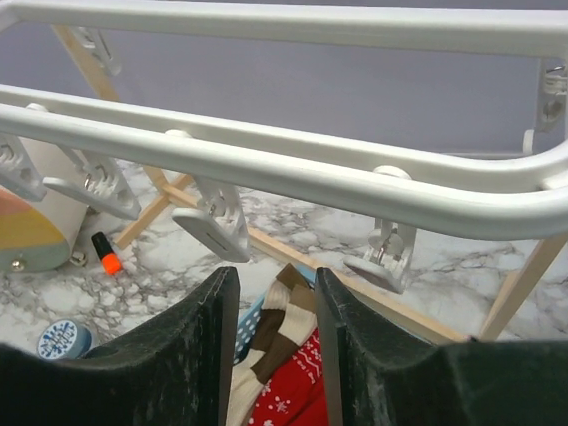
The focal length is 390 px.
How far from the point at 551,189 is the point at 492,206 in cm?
1.4

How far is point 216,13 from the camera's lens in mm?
190

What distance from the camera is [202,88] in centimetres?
72.9

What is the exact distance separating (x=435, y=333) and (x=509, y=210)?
0.451m

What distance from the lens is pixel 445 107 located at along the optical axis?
2.159 feet

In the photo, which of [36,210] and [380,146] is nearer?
[380,146]

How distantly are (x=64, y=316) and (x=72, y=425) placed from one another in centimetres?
72.3

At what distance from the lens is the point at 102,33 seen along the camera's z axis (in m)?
0.299

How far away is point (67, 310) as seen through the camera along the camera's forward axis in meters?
0.666

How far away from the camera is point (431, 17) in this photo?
0.505ft

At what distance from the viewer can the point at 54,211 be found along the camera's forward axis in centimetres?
61.4

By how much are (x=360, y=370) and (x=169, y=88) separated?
2.519 ft

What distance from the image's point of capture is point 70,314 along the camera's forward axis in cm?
66.0

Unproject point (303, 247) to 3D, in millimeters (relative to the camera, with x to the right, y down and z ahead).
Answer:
(33, 58, 654)

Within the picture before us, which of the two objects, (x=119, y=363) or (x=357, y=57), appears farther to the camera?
(x=357, y=57)

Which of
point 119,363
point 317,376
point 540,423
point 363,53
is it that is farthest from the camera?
point 363,53

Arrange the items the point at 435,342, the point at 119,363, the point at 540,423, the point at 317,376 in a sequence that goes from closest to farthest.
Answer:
the point at 540,423, the point at 119,363, the point at 317,376, the point at 435,342

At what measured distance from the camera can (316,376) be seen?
46.0 centimetres

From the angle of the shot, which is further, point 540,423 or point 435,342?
point 435,342

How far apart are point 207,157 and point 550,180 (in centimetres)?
8.8

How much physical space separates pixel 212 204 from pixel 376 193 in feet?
0.246

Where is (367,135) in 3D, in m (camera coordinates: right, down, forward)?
(0.157, -0.145, 0.740)

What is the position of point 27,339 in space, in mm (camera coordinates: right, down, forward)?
(-428, 211, 646)
